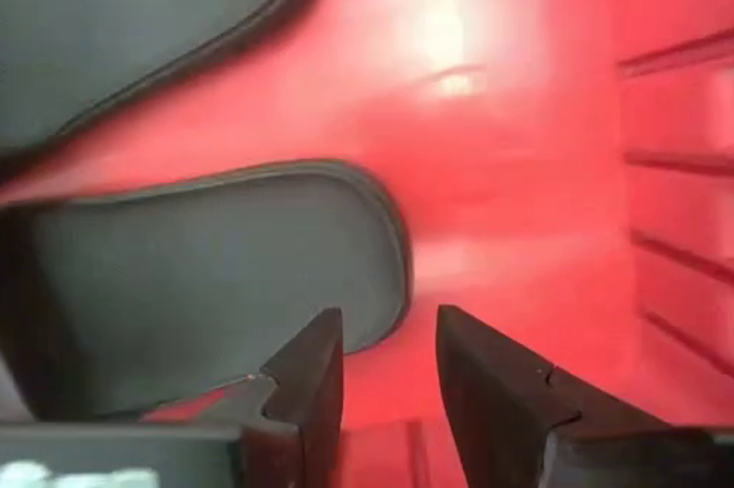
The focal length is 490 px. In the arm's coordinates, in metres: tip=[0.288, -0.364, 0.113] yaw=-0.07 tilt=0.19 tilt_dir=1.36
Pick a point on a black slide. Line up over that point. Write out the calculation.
Black slide: at (81, 309)
Going straight down, the gripper lands at: (366, 250)
Offset right in the image ≈ -0.115 m
Offset up in the image ≈ -0.024 m
Image right, in the arm's axes = (cos(yaw), sin(yaw)) = (cos(-0.07), sin(-0.07)) = (0.998, -0.070)
Image up, in the arm's axes = (-sin(yaw), cos(yaw)) = (0.070, 0.998)
Move = offset right · image right + offset up · image up = -0.115 · (0.998, -0.070) + (-0.024) · (0.070, 0.998) = (-0.116, -0.016) m
Goal = tip + move = (0.288, -0.364) + (-0.116, -0.016) = (0.172, -0.380) m
Distance to move = √((-0.116)² + (-0.016)²) = 0.117 m
Already lined up (within 0.02 m)? 0.117 ≥ 0.02, so no
